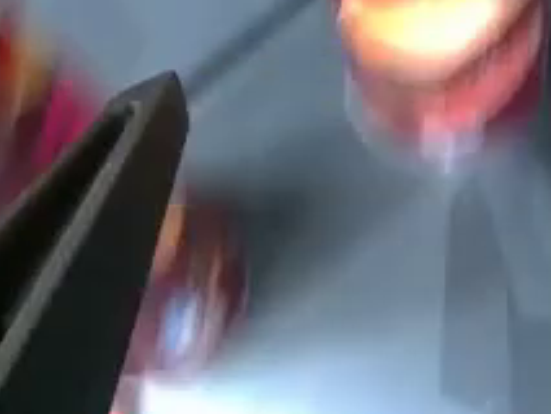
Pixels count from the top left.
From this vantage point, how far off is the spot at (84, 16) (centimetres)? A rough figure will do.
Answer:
31 centimetres.
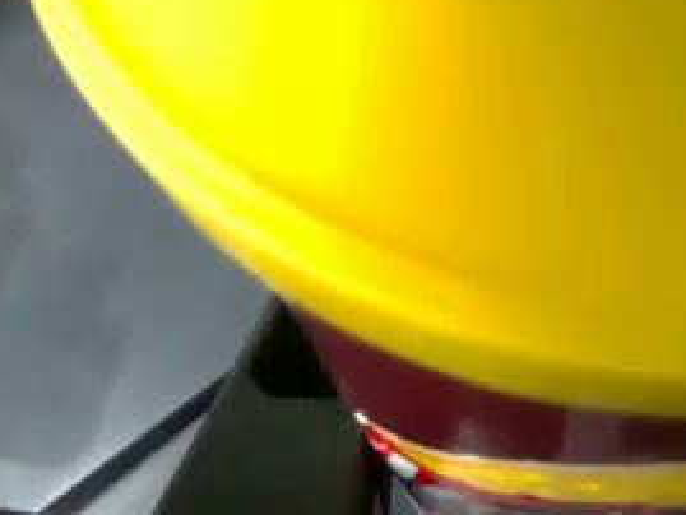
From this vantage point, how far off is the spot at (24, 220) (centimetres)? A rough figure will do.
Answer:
29 centimetres.
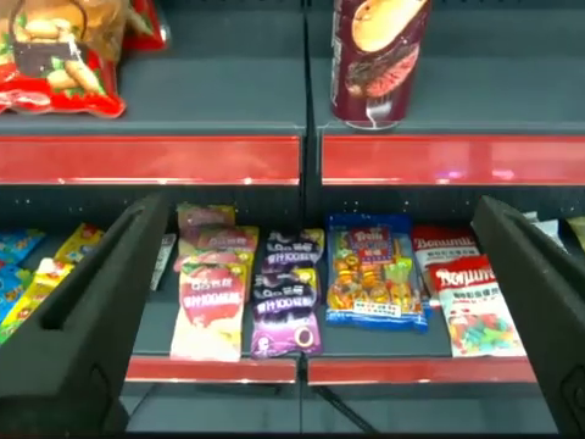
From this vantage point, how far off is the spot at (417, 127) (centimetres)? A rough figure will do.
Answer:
32 centimetres.
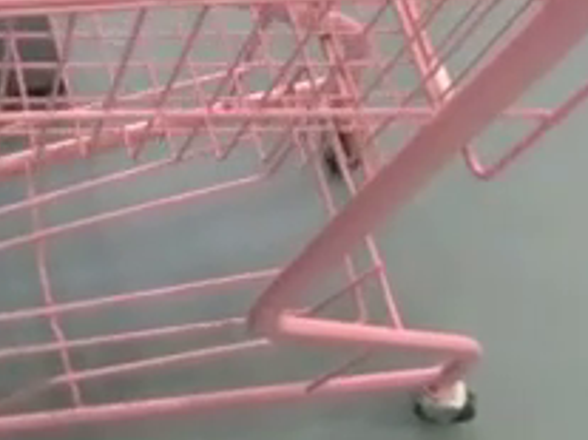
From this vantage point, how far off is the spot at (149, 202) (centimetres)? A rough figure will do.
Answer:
115 centimetres.
